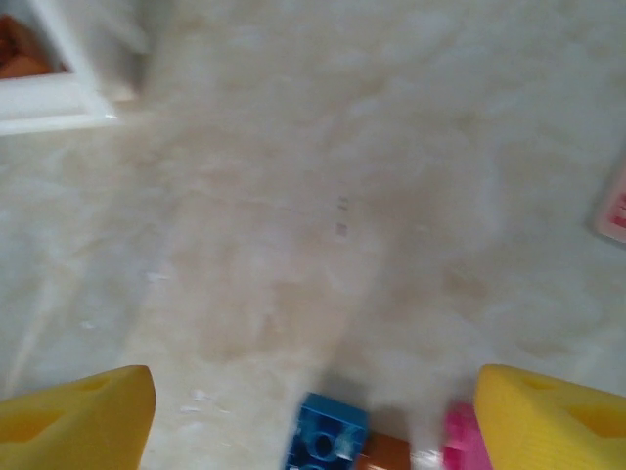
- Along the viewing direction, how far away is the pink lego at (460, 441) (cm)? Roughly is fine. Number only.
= 17
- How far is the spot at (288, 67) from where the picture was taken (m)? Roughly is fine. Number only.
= 0.22
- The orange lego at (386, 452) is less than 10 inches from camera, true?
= Yes.
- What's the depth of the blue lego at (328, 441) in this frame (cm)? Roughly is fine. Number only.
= 18
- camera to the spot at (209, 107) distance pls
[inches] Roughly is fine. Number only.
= 9
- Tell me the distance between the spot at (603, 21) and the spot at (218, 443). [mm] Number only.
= 291
